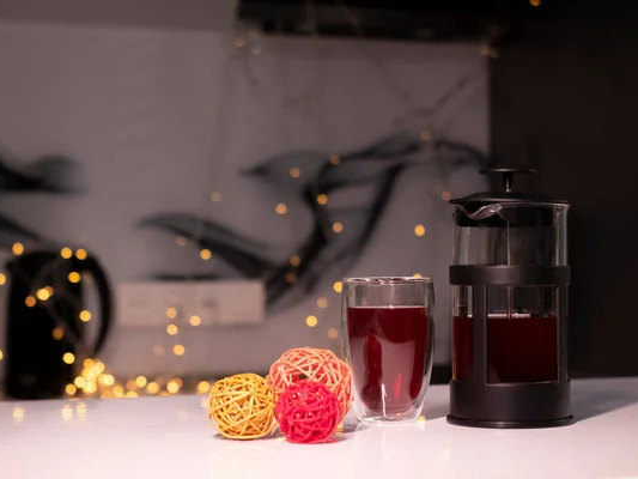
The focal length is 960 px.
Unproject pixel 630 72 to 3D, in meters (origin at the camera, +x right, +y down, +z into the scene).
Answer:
(0.62, -0.33, 1.91)

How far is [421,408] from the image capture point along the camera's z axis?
43.0 inches

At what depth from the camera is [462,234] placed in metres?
1.06

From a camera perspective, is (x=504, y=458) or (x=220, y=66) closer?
(x=504, y=458)

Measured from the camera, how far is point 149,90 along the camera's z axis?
1.78m

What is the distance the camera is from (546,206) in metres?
1.01

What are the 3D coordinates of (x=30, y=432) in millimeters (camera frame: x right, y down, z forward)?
(-299, 200, 989)

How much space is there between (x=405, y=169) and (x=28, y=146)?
28.2 inches

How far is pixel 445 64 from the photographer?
1.93 m

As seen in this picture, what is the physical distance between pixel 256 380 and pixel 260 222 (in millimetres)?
921

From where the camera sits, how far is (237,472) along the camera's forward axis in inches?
30.7

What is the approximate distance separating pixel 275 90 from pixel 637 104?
725 mm

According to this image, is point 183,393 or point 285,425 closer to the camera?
point 285,425

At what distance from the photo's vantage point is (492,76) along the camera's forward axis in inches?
76.9

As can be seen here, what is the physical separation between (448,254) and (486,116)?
30 cm

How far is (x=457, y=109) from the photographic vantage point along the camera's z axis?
6.33ft

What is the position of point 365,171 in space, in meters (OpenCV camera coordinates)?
(0.09, -0.13, 1.87)

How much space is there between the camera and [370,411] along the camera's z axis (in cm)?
102

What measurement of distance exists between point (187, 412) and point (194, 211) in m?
0.70

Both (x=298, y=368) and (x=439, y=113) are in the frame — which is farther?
(x=439, y=113)

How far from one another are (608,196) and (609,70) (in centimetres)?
26
